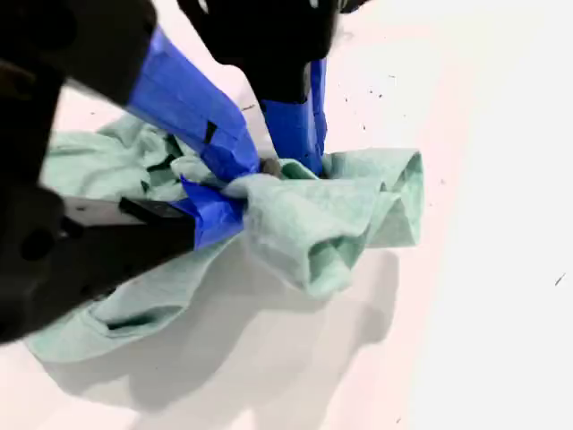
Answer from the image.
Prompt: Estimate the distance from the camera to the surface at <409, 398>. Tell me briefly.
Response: 17.4cm, roughly.

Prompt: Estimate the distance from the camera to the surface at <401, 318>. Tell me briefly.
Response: 19.4cm, roughly.

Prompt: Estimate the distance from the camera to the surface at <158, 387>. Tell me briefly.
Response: 19.2cm, roughly.

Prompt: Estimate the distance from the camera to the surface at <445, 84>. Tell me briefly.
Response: 28.5cm, roughly.

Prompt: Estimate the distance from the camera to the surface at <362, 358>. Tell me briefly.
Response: 18.6cm, roughly.

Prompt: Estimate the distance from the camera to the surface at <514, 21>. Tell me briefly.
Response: 31.7cm, roughly.

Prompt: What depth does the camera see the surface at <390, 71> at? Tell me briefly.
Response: The camera is 30.0cm from the surface at <390, 71>.

